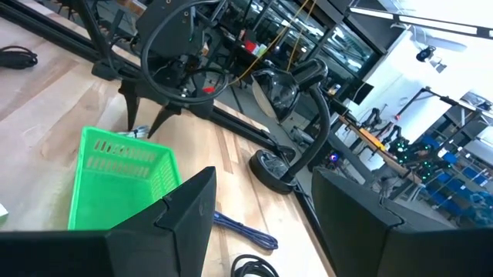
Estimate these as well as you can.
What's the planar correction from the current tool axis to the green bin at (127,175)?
Left: 0.170 metres, down: 0.112 metres.
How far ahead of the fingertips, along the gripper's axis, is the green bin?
0.201 metres.
